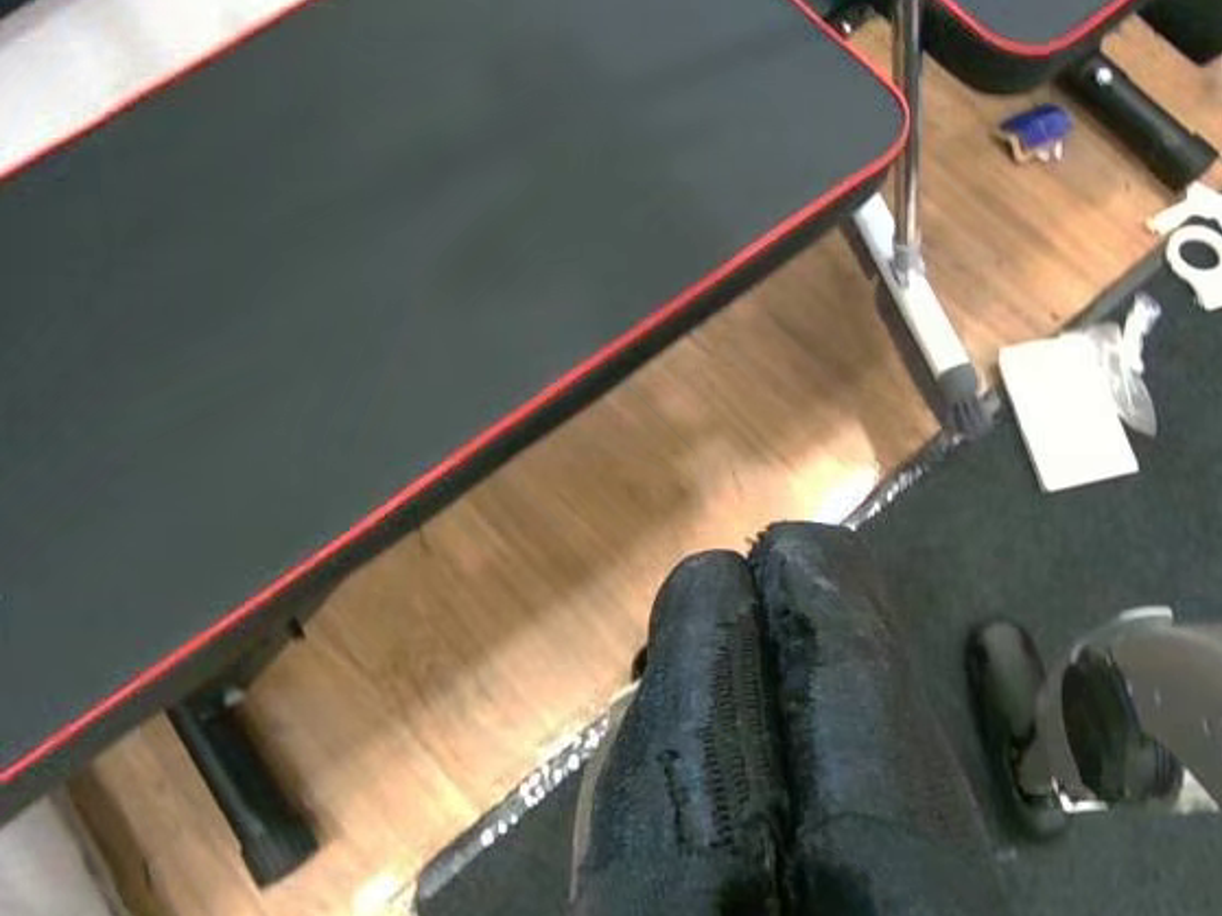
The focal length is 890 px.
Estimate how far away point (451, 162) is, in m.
0.41
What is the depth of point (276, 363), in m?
0.39
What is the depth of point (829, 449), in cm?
85.1
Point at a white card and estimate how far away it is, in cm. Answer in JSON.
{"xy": [1065, 414], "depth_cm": 84.6}
